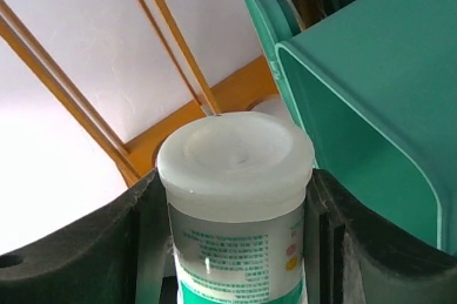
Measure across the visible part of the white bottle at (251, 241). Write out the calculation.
True size ~ 3.6 cm
Edge pixels: (174, 239), (302, 243)
Size in pixels = sqrt((302 - 174)**2 + (243 - 239)**2) = 128 px
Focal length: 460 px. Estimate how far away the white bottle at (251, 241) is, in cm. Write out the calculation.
Distance from the camera = focal length * true size / size in pixels = 460 * 3.6 / 128 = 12.9 cm
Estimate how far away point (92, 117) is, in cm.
62.4
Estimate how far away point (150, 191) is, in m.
0.116
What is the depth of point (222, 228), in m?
0.120
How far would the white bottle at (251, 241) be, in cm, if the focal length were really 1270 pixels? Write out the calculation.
Distance from the camera = focal length * true size / size in pixels = 1270 * 3.6 / 128 = 35.7 cm
